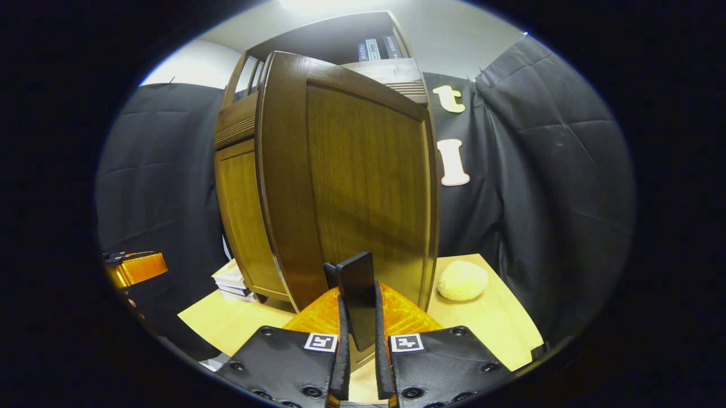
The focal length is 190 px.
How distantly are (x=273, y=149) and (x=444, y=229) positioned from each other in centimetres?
101.5

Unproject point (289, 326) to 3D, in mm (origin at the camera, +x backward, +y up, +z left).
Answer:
(-75, -76, 42)

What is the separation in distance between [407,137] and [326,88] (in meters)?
0.15

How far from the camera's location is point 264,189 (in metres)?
0.11

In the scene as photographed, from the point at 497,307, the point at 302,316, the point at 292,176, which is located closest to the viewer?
the point at 302,316

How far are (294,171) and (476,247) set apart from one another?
3.687ft

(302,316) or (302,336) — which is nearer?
(302,336)

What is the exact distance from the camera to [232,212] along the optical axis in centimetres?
37.2

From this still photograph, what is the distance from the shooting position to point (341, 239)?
0.17m

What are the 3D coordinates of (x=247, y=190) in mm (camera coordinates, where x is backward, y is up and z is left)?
(-345, 47, 261)

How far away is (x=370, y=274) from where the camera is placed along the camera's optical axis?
0.425 ft

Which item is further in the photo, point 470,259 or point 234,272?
point 470,259

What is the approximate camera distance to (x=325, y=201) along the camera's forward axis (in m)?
0.15

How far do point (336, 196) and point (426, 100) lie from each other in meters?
0.24

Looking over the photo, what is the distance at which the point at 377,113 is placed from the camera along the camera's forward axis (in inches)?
7.33

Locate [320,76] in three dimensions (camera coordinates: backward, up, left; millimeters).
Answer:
(-120, 138, 40)

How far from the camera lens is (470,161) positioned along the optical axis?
871 mm

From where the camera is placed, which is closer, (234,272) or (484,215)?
(234,272)

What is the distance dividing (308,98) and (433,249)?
1.116ft

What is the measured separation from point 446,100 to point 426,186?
985 millimetres

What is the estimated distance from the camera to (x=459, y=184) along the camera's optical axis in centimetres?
90.5

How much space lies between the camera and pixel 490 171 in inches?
33.17

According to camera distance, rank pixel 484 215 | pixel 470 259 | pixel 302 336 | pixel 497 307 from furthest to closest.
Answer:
pixel 484 215, pixel 470 259, pixel 497 307, pixel 302 336
